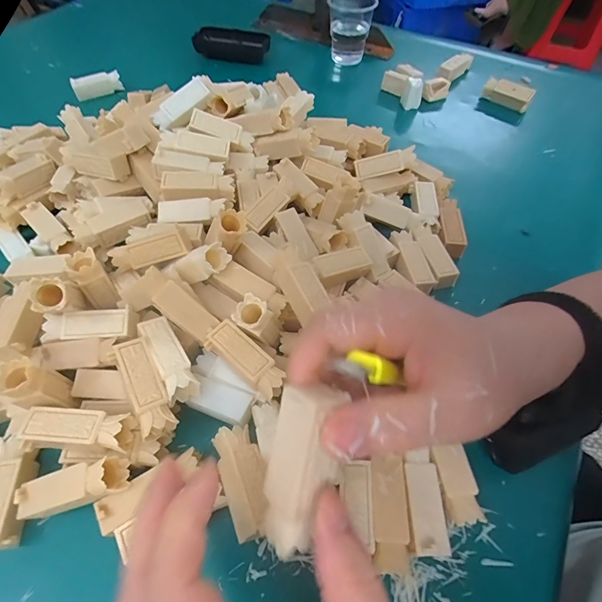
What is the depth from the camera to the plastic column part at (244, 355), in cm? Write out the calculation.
Edge pixels: (211, 329), (281, 389)
Real size across the line of sight ≈ 6.3 cm
Size in pixels = √((281 − 211)² + (389 − 329)²) = 92 px
Focal length ≈ 370 px
Distance = focal length × real size / size in pixels = 370 × 6.3 / 92 = 25.3 cm
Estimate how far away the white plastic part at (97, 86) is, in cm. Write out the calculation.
Edge pixels: (72, 90), (121, 81)
Real size across the line of sight ≈ 6.6 cm
Size in pixels = √((121 − 72)² + (90 − 81)²) = 50 px
Distance = focal length × real size / size in pixels = 370 × 6.6 / 50 = 48.8 cm
